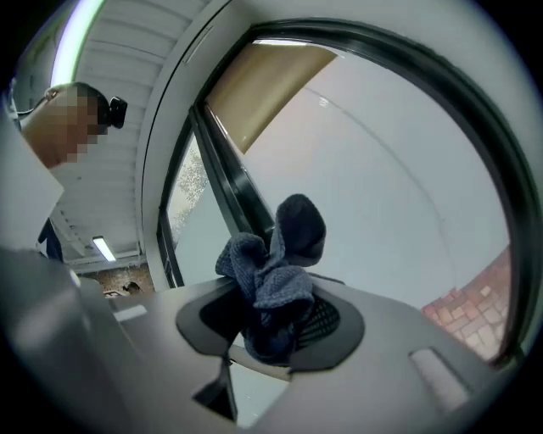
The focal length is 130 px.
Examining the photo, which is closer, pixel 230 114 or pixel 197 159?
pixel 230 114

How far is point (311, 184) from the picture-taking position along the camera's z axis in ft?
1.281

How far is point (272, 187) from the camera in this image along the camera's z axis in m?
0.474

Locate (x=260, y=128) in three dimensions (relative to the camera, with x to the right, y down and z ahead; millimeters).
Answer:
(-48, -364, 488)

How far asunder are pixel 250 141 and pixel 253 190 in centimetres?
22.5

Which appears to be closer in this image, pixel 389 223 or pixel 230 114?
pixel 389 223

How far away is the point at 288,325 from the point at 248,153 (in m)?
0.591

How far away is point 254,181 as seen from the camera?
519mm

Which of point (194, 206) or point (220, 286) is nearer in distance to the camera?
point (220, 286)

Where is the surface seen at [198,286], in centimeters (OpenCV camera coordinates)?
(-4.6, 4.7, 6.9)

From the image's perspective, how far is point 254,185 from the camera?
0.520 metres

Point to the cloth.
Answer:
(274, 275)

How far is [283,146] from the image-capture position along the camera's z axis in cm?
43.5

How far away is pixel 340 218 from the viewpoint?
0.347m

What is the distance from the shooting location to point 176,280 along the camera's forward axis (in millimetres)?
1392

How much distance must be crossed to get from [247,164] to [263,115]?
0.726 feet

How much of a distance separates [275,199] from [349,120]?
359 mm

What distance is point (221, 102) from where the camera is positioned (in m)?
0.614
